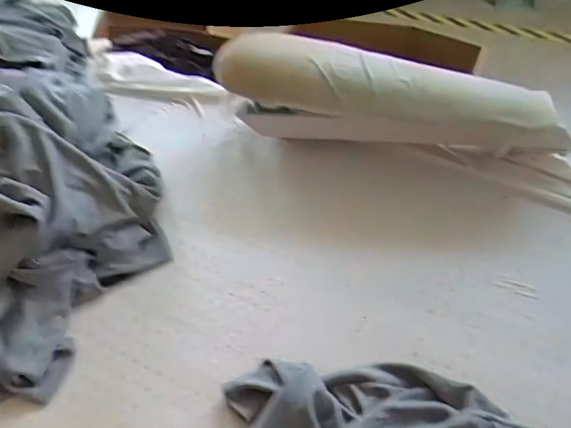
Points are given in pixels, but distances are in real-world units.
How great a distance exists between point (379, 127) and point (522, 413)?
1.756 ft

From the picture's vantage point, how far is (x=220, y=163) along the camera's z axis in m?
0.951

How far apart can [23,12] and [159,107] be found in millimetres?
491

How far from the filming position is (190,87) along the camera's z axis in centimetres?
110.2

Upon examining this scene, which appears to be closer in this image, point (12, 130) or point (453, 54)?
point (12, 130)

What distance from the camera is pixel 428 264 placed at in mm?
770

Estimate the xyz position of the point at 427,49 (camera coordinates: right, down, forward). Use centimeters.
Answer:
(48.7, -56.4, 158.9)

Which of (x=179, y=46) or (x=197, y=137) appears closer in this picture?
(x=197, y=137)

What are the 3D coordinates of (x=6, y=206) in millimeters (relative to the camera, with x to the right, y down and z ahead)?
(-405, -11, 682)

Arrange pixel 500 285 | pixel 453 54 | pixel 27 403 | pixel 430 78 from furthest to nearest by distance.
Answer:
pixel 453 54 > pixel 430 78 > pixel 500 285 > pixel 27 403

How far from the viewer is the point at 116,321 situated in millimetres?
704

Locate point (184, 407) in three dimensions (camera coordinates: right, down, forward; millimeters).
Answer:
(-132, 252, 609)

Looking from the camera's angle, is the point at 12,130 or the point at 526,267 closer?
the point at 12,130

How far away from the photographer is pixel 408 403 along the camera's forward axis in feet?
1.870

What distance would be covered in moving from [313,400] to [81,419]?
307 mm

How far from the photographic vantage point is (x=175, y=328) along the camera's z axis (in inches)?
27.04

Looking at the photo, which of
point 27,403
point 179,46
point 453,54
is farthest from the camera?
point 179,46

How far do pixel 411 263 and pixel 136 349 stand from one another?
45.9 cm

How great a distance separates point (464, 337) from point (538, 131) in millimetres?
402

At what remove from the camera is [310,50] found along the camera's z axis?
0.865m

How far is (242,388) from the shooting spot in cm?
58.7

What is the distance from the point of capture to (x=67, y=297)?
696 mm

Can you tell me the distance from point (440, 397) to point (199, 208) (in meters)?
0.535
